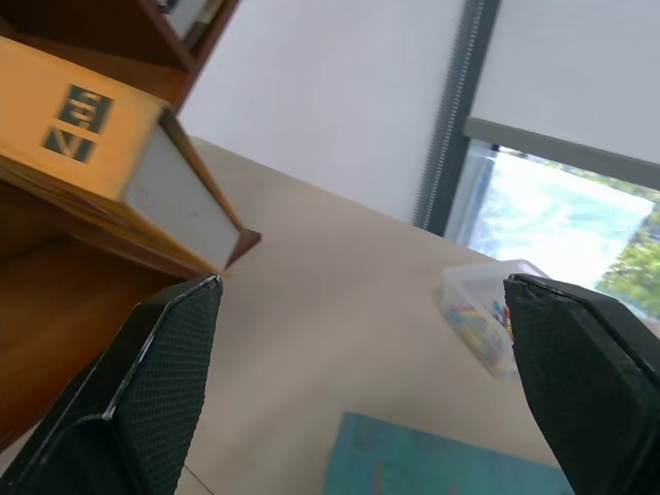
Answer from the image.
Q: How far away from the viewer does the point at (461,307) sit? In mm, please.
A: ~340 mm.
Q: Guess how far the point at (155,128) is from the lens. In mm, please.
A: ~115 mm.
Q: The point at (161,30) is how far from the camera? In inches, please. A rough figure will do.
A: ~10 in.
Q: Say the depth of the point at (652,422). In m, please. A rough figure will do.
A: ~0.06 m.
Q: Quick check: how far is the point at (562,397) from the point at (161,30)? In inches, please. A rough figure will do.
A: ~11 in.
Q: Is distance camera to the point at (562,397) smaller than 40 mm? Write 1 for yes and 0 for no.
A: 0
